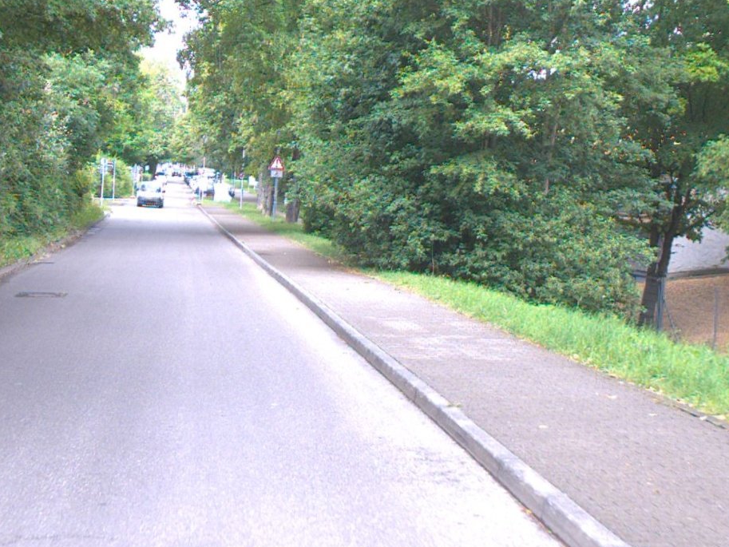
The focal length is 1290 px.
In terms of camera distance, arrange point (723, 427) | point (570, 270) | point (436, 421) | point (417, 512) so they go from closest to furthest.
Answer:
1. point (417, 512)
2. point (723, 427)
3. point (436, 421)
4. point (570, 270)

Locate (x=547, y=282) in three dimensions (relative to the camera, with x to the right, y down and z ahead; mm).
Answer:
(3851, 168, 27648)

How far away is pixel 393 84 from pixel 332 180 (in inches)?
98.8

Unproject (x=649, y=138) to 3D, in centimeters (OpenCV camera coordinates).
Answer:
(750, -340, 3453)

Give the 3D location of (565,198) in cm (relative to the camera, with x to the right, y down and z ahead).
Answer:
(420, -151, 2744)

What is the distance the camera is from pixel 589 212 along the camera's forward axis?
94.8 feet

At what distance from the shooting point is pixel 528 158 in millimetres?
27562

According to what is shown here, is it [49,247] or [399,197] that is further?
[49,247]

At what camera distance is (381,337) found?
48.3 feet

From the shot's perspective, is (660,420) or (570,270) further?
(570,270)

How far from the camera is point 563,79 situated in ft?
94.1

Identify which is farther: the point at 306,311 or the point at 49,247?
the point at 49,247

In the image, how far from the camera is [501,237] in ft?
89.9

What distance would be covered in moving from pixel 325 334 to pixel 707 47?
20097 millimetres

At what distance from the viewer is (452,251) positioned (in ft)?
93.5

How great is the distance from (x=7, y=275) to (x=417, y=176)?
369 inches

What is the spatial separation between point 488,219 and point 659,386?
53.0 feet

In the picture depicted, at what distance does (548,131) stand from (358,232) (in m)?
6.77

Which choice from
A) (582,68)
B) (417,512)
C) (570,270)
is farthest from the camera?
(570,270)

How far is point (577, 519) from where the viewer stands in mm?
6368

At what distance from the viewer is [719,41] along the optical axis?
36.0 m

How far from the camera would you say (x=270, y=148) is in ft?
188

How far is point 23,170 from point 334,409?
60.3 feet
